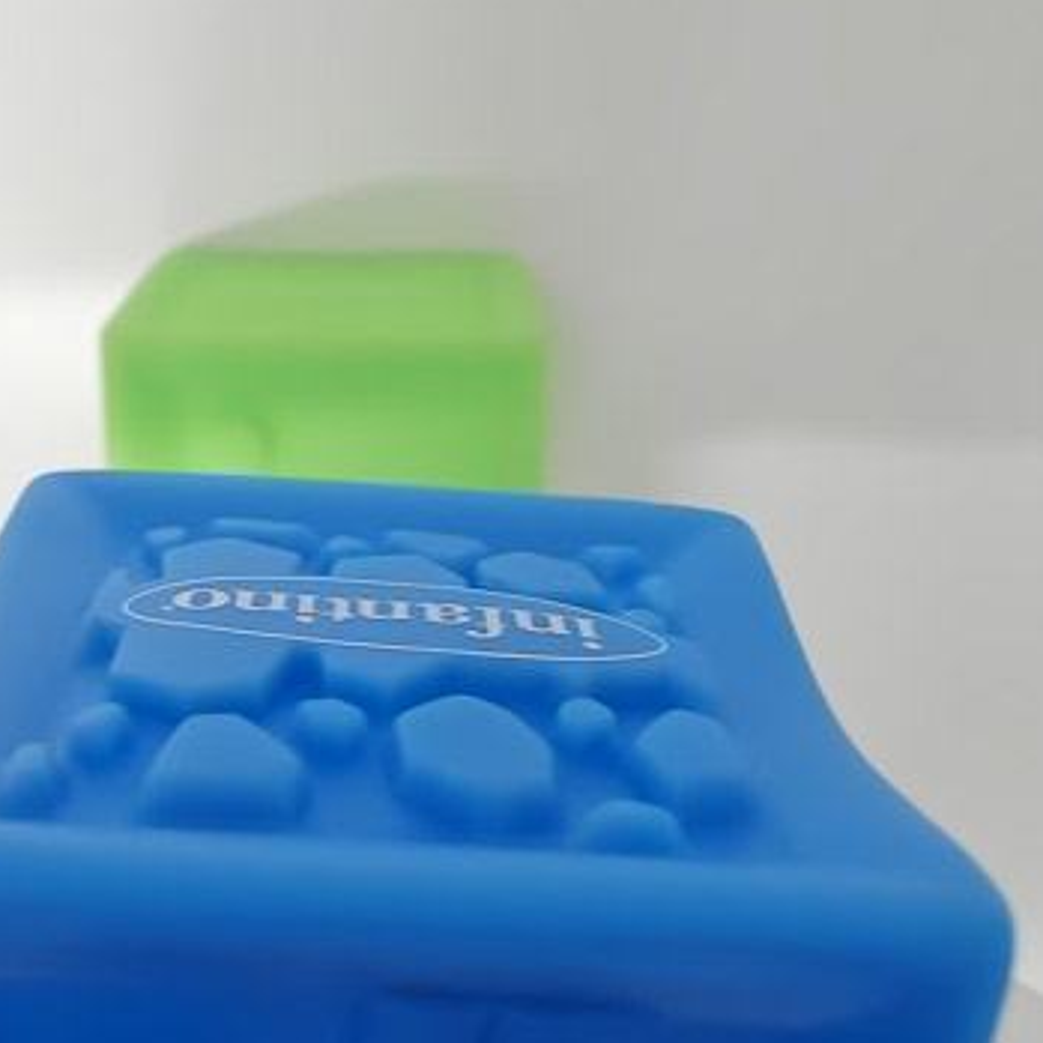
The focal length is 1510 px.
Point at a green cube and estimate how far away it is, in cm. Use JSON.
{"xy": [252, 363], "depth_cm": 18.3}
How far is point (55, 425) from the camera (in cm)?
23.8
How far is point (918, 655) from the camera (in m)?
0.247
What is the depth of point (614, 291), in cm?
23.1
